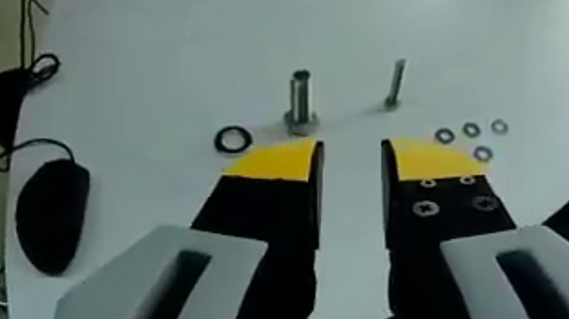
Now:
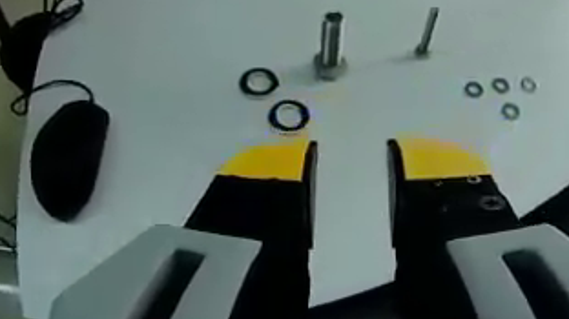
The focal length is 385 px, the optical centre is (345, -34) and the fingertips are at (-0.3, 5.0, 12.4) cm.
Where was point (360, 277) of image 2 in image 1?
[355, 313]
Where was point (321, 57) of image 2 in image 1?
[292, 114]
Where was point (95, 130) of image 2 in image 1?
[77, 188]
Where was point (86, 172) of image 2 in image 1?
[70, 229]
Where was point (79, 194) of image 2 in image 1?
[65, 249]
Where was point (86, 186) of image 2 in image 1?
[71, 242]
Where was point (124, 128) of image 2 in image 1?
[106, 187]
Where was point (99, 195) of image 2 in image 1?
[84, 251]
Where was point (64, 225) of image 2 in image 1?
[52, 278]
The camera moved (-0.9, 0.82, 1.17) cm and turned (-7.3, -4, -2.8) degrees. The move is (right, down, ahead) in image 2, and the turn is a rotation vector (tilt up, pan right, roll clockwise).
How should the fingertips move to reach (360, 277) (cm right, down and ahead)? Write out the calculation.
Match in image 1: (355, 313)
Lens distortion: too large to triangulate
Depth by eye ≈ 20.0 cm
Right of the camera ≈ 1.0 cm
Down from the camera ≈ 21.4 cm
From the fingertips = (right, down, depth) − fingertips = (1.0, 21.4, 20.0) − (-0.3, 5.0, 12.4) = (1.3, 16.4, 7.6) cm
Between the fingers? no
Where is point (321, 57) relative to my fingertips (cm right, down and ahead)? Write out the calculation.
Match in image 1: (292, 114)
Lens distortion: small
Without the rotation = (292, 114) rotated by (7.3, 4, 2.8) degrees = (315, 57)
Parallax in x = 315 − 321 = -6 px, too small to triangulate
Depth by eye ≈ 35.6 cm
Right of the camera ≈ -2.2 cm
Down from the camera ≈ 8.6 cm
From the fingertips = (right, down, depth) − fingertips = (-2.2, 8.6, 35.6) − (-0.3, 5.0, 12.4) = (-1.9, 3.6, 23.2) cm
Between the fingers? no
